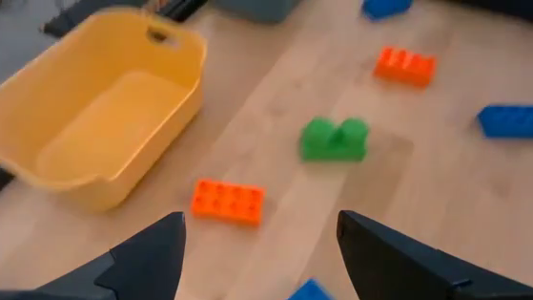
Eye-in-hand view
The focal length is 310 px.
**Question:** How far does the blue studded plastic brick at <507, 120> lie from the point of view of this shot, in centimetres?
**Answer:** 31.6 centimetres

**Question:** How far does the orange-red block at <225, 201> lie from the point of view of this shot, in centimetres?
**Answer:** 28.2 centimetres

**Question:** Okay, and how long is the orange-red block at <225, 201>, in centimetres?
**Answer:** 6.3 centimetres

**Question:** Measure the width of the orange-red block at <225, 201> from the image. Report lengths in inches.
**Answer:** 1.3 inches

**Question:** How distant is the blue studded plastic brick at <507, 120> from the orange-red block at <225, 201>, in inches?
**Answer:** 12.0 inches

